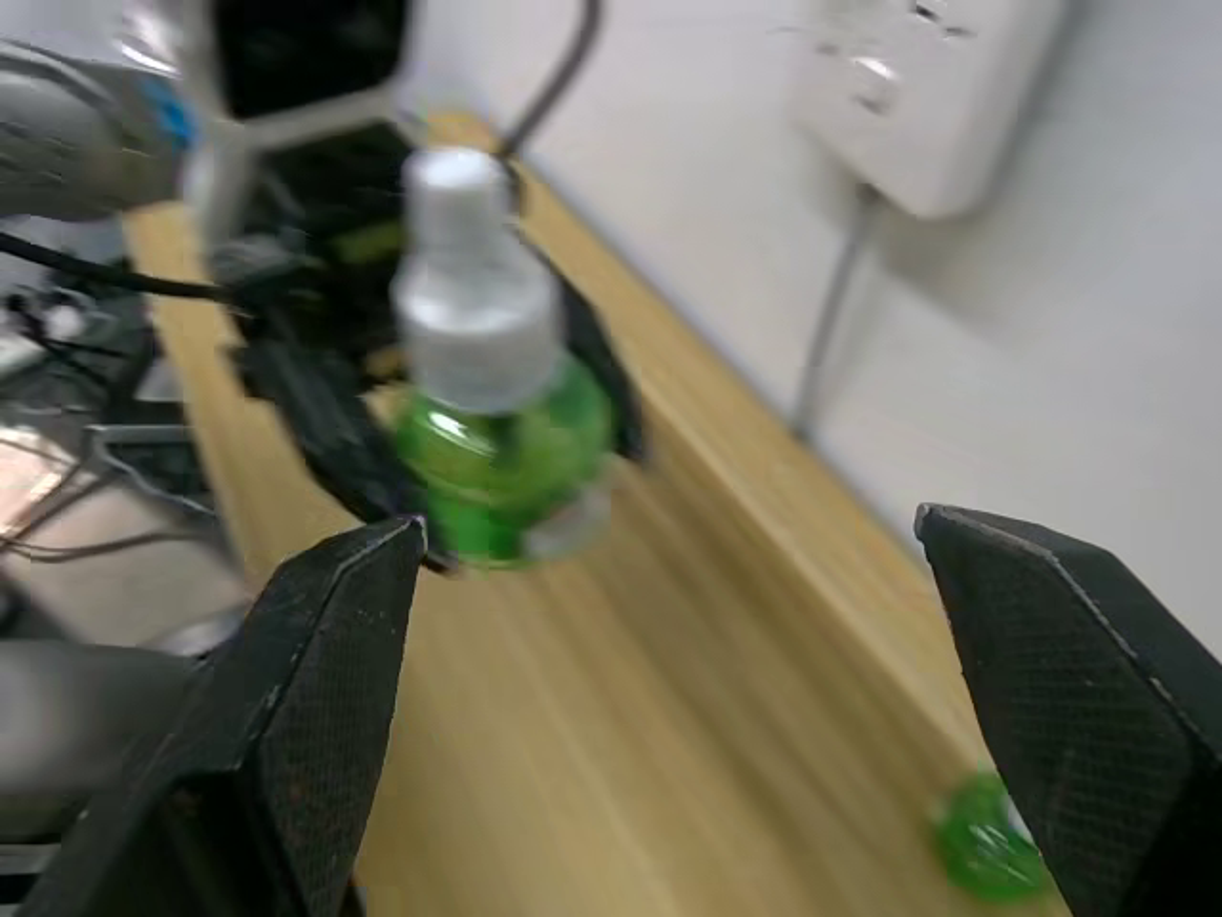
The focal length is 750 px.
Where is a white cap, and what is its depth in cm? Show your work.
Pixel: (478, 300)
Endpoints: (462, 149), (489, 414)
Size in pixels = sqrt((489 - 462)^2 + (414 - 149)^2) = 266 px
Actual size ≈ 4.5 cm
Depth = focal length * actual size / size in pixels = 750 * 4.5 / 266 = 12.7 cm
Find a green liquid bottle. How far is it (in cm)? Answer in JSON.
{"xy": [503, 428], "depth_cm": 13.9}
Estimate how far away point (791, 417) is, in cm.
42.7
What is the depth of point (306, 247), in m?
0.171
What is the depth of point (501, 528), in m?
0.149
